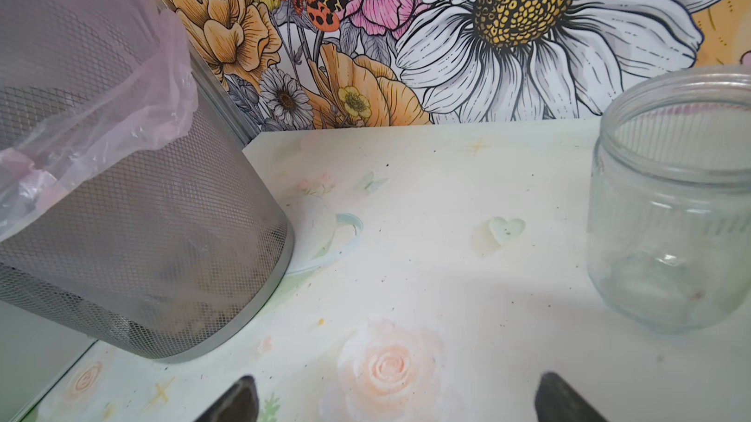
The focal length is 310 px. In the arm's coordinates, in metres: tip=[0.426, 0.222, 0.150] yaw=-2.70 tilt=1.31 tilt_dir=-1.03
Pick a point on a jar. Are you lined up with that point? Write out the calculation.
Jar: pixel (749, 135)
Spot straight below the gripper: below the image
Error right in the image ≈ 0.160 m
Error up in the image ≈ 0.091 m
Image right, in the arm's axes = (cos(yaw), sin(yaw)) = (cos(-2.70), sin(-2.70)) = (-0.904, -0.427)
Image up, in the arm's axes = (-sin(yaw), cos(yaw)) = (0.427, -0.904)
Move = error right × image right + error up × image up = 0.160 × (-0.904, -0.427) + 0.091 × (0.427, -0.904) = (-0.106, -0.151) m
New position = tip + move = (0.426, 0.222) + (-0.106, -0.151) = (0.320, 0.071) m
Length of the move = √((-0.106)² + (-0.151)²) = 0.184 m
Lined up (within 0.02 m)? 0.184 ≥ 0.02, so no
